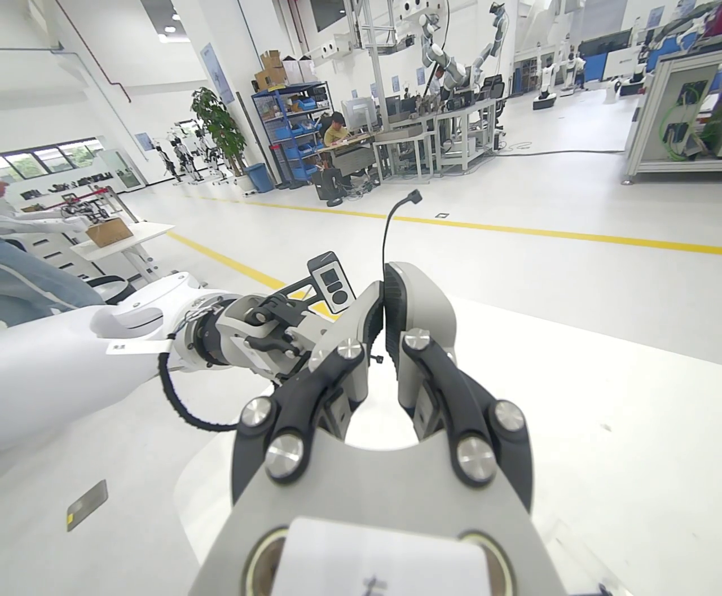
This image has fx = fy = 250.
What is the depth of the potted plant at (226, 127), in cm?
471.4
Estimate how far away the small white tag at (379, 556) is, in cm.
4.3
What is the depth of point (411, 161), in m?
4.164
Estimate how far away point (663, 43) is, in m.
3.150
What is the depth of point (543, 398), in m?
0.393
